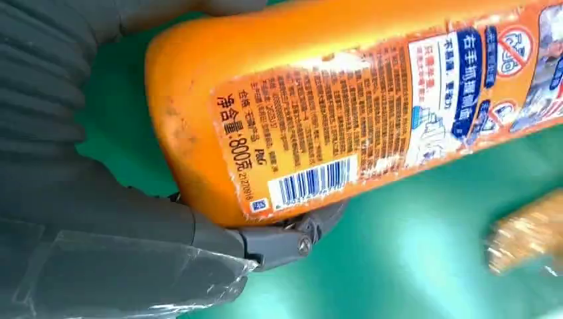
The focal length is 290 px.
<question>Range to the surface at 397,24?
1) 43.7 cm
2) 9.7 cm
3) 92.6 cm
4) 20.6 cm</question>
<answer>2</answer>
